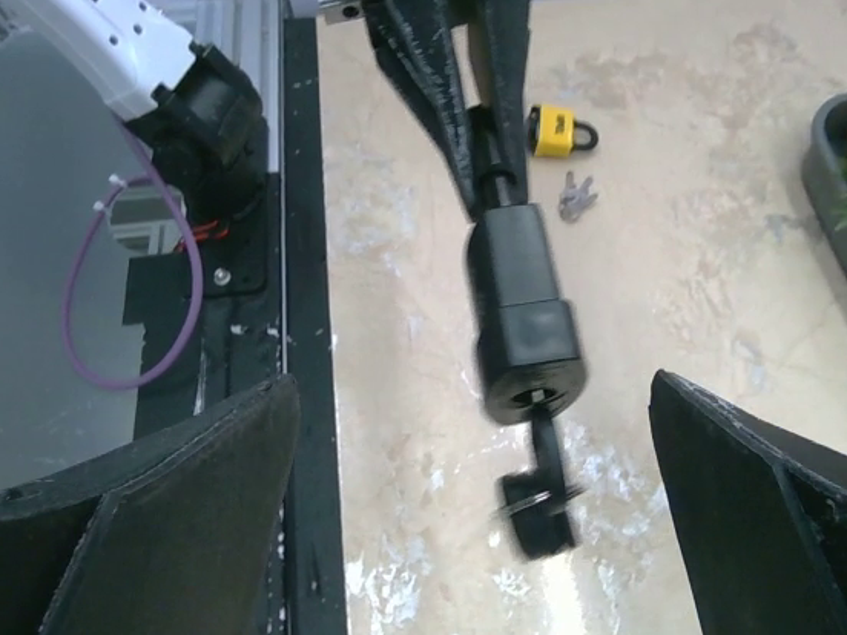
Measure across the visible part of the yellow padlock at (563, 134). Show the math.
True span ~ 4.9 cm
Edges: (563, 108), (563, 157)
Span in pixels = 157 - 108 = 49 px
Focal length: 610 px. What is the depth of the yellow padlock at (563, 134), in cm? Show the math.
Depth = focal length * true span / span in pixels = 610 * 4.9 / 49 = 61.0 cm
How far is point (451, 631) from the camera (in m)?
0.406
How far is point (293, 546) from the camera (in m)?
0.427
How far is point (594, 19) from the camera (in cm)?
69.1
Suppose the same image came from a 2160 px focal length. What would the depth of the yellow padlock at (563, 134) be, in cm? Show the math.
Depth = focal length * true span / span in pixels = 2160 * 4.9 / 49 = 216.0 cm
